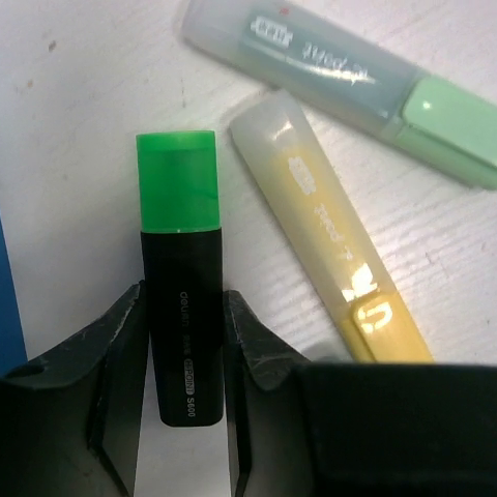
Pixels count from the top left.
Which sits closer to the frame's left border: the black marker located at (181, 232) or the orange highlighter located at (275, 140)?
The black marker.
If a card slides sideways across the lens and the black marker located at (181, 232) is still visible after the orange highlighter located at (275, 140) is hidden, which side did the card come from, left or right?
Right.
